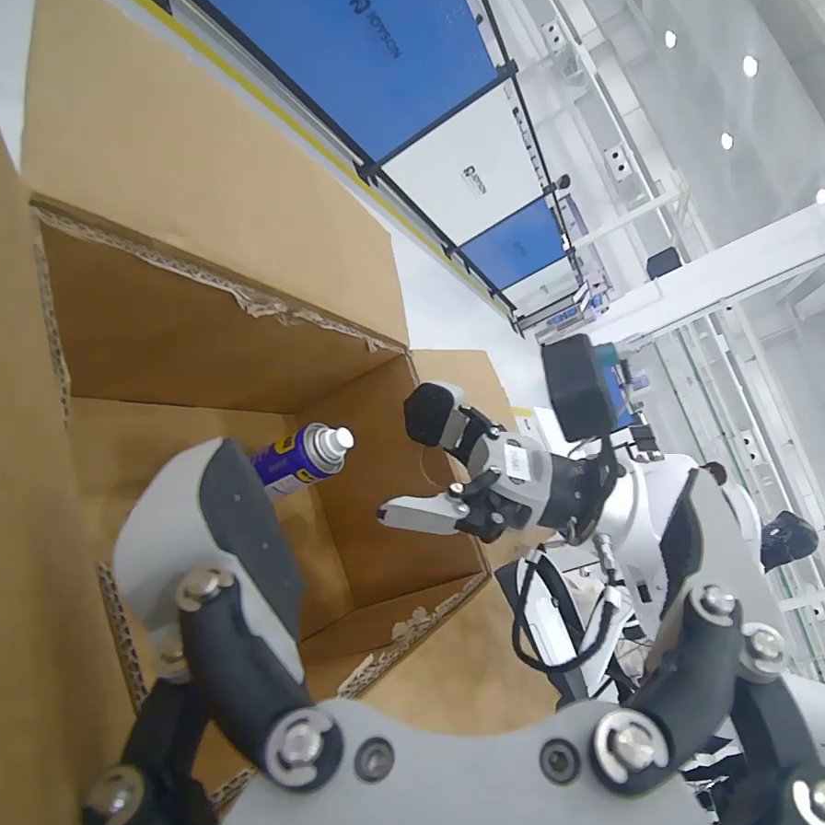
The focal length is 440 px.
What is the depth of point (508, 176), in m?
3.29
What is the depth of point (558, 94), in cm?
522.7
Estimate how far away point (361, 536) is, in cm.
45.0
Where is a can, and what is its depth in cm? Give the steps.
Location: (300, 457)
Endpoints: (294, 434), (318, 481)
Span in pixels = √((318 − 294)² + (481 − 434)²) = 53 px
Physical span ≈ 4.2 cm
Depth = focal length × physical span / span in pixels = 440 × 4.2 / 53 = 34.9 cm
